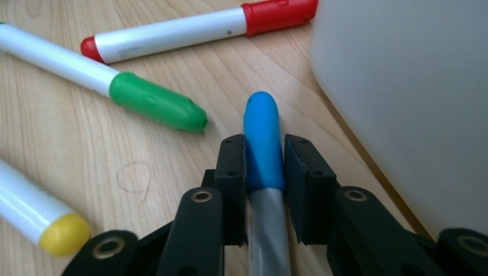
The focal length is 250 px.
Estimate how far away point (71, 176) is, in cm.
11.0
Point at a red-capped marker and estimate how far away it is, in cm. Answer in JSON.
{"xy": [196, 29], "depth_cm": 13.6}
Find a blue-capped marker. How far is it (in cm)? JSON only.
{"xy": [262, 151], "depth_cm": 9.1}
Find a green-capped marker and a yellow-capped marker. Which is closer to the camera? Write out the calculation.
Green-capped marker: at (155, 102), depth ≈ 11.0 cm
Yellow-capped marker: at (43, 221), depth ≈ 8.8 cm
Comparison: 8.8 < 11.0
Answer: yellow-capped marker
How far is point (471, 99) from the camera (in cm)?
6.0
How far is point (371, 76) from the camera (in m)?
0.088
